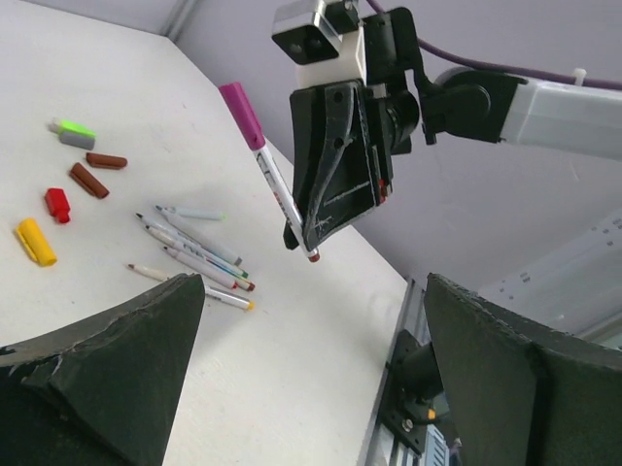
which way to nudge the arm for the yellow cap seen at <31, 237>, left or right
Tell me briefly.
Left, as far as I can tell.
How far are the pincers' tips from the white pen seen at <173, 218>? Tell me briefly.
About 0.310m.
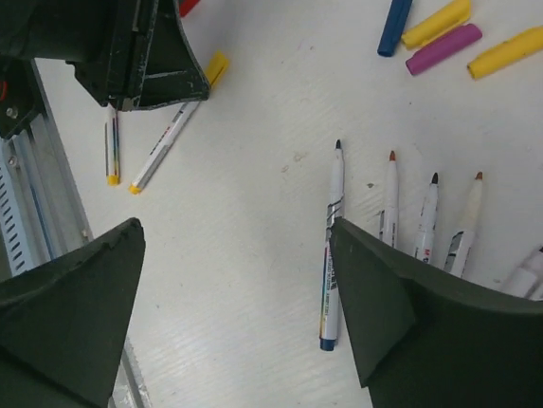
which way to nudge the arm for the white pen seen at <463, 237>, left or right
Tell me briefly.
Right, as far as I can tell.
